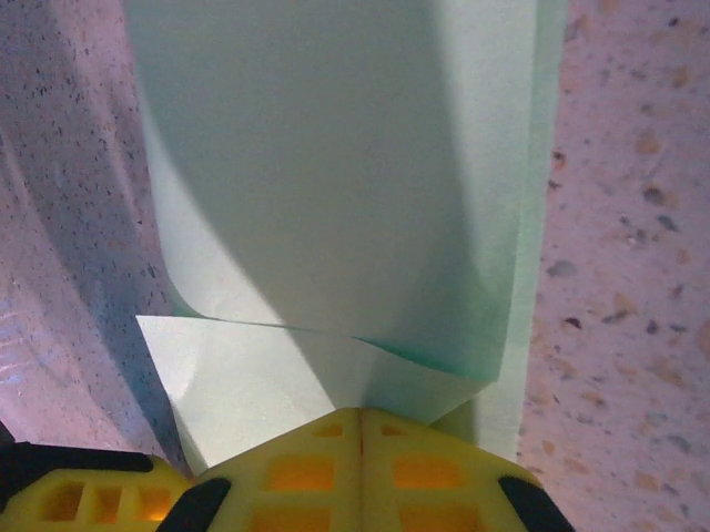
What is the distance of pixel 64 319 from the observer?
20.0 centimetres

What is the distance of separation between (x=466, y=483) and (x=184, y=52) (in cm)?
11.1

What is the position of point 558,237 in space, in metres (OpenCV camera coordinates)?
(0.030, -0.005, 0.063)

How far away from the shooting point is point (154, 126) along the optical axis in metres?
0.120

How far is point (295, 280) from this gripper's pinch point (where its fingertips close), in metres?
0.036

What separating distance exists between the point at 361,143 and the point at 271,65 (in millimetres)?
28

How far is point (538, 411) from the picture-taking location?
7.0 cm

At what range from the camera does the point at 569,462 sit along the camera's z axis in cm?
6.9

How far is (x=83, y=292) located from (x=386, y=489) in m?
0.168

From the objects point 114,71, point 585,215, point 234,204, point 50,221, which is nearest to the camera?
point 585,215

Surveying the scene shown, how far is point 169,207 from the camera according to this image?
123 millimetres

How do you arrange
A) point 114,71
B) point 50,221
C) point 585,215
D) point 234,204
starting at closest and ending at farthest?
point 585,215 → point 234,204 → point 114,71 → point 50,221

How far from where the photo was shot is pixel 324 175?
0.086 metres

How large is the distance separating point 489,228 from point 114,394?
0.175 meters

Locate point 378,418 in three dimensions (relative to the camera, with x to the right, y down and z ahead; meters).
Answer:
(0.004, 0.028, 0.083)

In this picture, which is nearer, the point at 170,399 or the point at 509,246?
the point at 509,246

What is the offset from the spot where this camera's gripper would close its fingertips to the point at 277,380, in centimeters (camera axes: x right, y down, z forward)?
(-2.1, -0.7, 1.4)

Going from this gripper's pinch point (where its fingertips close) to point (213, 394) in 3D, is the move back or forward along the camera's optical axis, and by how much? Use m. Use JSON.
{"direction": "forward", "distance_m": 0.034}

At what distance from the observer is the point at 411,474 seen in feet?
0.236

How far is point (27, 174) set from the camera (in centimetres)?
19.3

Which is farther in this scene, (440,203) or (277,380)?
(277,380)

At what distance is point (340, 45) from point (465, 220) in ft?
0.129

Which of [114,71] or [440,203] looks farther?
[114,71]

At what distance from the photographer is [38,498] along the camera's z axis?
0.115 meters

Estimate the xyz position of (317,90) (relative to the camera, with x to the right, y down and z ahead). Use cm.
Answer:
(-0.7, -3.5, 8.3)

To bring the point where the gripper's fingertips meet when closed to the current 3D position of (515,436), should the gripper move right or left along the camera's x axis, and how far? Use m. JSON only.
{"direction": "right", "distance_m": 0.026}

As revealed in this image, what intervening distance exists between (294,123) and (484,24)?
0.134ft
